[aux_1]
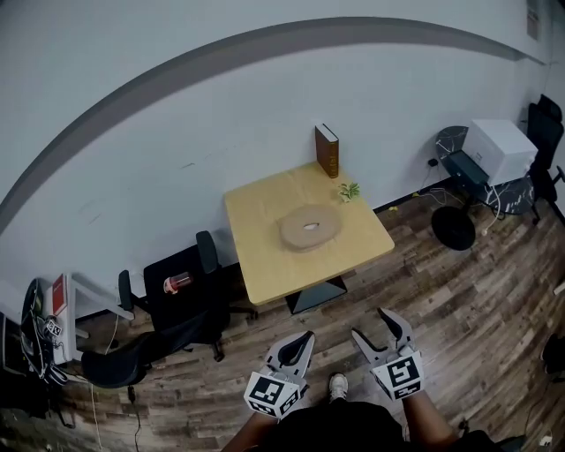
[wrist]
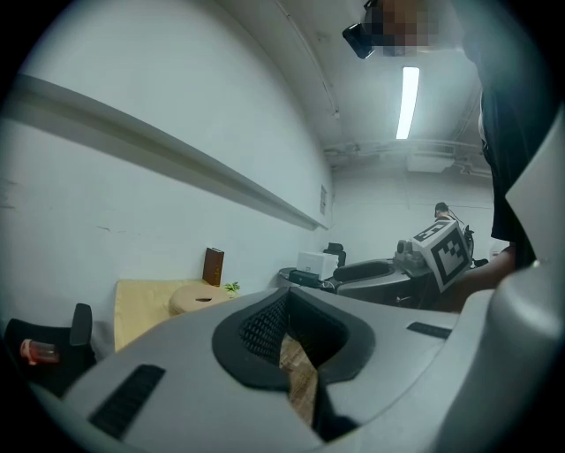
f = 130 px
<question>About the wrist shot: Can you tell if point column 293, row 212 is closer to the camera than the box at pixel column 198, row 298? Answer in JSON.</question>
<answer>{"answer": false}</answer>
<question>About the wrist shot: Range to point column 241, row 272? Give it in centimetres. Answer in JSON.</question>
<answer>{"answer_cm": 111.4}</answer>
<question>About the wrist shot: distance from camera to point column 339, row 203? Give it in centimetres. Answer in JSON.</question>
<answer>{"answer_cm": 311.6}</answer>
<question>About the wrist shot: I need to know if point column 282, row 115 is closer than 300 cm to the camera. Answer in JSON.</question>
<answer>{"answer": true}</answer>
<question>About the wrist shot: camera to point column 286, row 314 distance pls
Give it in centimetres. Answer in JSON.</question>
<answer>{"answer_cm": 9.6}</answer>
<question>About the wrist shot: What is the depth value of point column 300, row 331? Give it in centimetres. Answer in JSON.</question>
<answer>{"answer_cm": 8.6}</answer>
